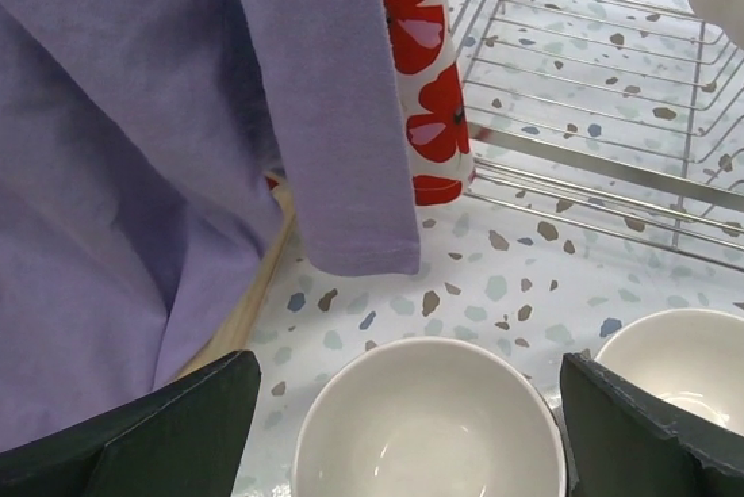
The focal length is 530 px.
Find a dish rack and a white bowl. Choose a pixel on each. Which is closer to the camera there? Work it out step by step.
Dish rack: pixel (622, 121), depth ≈ 47.1 cm
White bowl: pixel (430, 470), depth ≈ 27.2 cm
Depths: 27.2 < 47.1
Answer: white bowl
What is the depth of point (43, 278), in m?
0.266
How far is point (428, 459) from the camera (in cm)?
27.4
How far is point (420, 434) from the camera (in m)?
0.277
